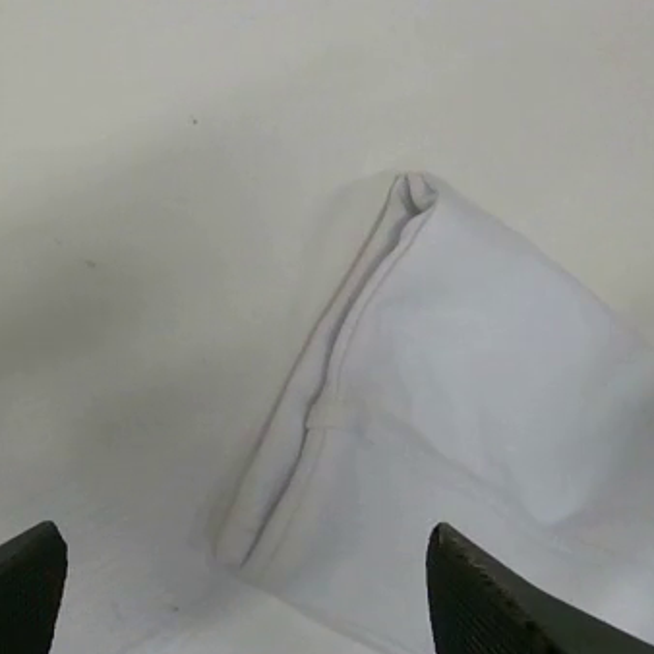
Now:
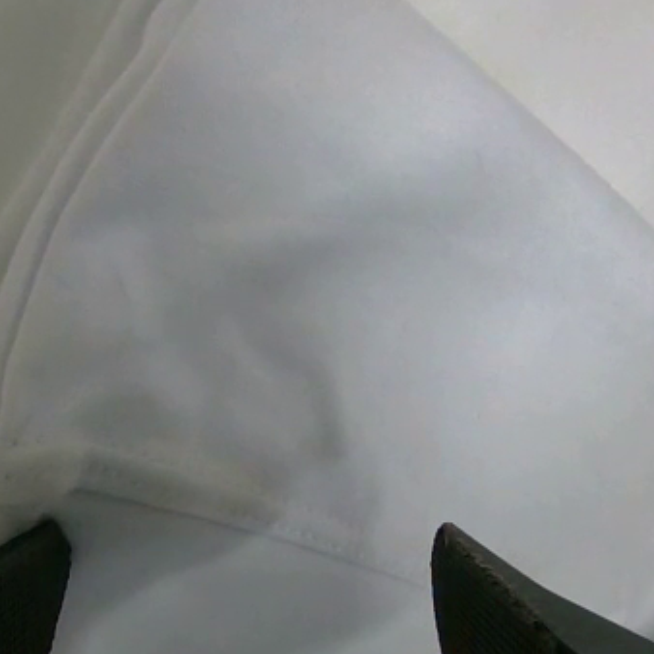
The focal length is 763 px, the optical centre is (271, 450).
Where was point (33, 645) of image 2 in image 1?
on the gripper
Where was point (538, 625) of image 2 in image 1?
on the gripper
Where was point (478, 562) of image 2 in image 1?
on the gripper
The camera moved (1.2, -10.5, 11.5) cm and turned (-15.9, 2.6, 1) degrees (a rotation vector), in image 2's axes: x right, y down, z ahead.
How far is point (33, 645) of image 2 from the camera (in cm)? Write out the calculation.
Same point in image 1: it moves with the camera, so can't triangulate
Depth by eye: about 13.2 cm
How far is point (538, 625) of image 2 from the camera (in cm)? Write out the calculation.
Same point in image 1: it moves with the camera, so can't triangulate
Depth by eye: about 9.3 cm
